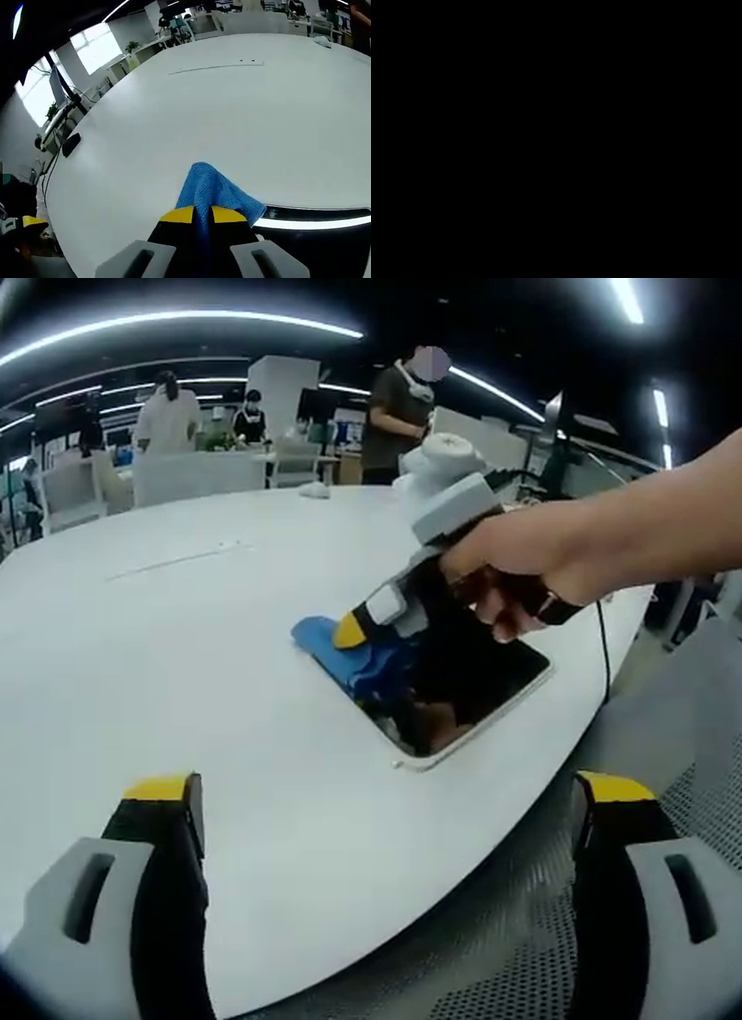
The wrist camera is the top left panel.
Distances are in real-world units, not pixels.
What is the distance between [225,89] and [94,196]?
12.65 inches

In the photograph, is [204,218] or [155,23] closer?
[204,218]

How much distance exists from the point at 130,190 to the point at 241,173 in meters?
0.146

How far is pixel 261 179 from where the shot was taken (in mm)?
131

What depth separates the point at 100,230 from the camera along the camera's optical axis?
151 millimetres

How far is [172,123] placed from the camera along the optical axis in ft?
0.815

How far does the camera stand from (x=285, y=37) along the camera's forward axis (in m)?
0.503

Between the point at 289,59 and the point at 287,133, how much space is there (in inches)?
12.74

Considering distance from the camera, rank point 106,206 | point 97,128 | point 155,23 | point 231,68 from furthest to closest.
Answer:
point 155,23 → point 97,128 → point 231,68 → point 106,206

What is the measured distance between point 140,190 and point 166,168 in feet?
0.155

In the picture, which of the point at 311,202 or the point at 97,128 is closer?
the point at 311,202

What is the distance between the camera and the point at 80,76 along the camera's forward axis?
333.4 centimetres

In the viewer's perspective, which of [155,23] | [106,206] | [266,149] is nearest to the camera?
[266,149]

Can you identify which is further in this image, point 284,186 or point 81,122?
point 81,122

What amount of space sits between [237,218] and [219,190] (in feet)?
0.107

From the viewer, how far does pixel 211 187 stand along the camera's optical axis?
11.0 centimetres

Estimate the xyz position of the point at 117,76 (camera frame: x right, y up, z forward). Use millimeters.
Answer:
(-2211, 2035, 3937)

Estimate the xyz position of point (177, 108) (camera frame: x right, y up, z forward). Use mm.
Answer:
(-16, 61, 279)

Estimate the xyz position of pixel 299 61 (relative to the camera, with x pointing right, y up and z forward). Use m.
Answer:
(0.330, 0.234, 0.274)

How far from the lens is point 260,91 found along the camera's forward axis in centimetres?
22.9

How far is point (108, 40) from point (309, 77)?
18.904 feet

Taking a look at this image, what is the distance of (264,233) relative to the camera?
0.091 m

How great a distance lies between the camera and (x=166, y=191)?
0.163 m
